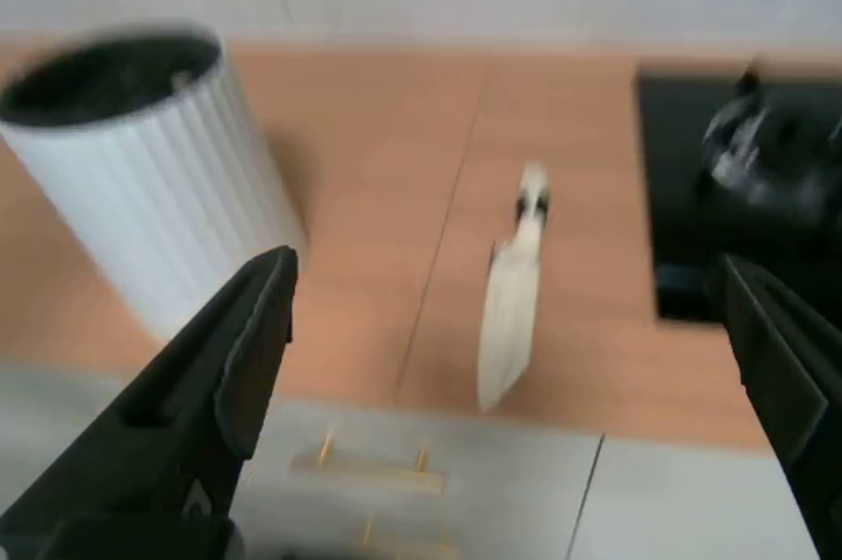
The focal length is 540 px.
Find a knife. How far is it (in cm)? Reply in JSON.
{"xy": [508, 313], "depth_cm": 44.2}
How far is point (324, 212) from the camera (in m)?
0.553
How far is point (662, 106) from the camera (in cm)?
64.3
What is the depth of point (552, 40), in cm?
77.4
